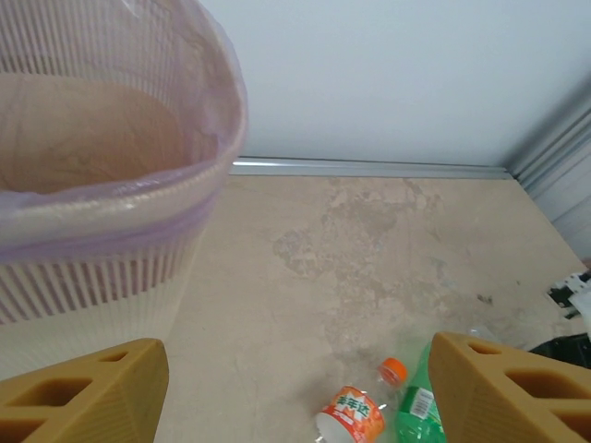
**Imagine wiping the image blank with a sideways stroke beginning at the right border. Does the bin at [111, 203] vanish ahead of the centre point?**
no

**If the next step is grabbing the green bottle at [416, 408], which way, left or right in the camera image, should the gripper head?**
right

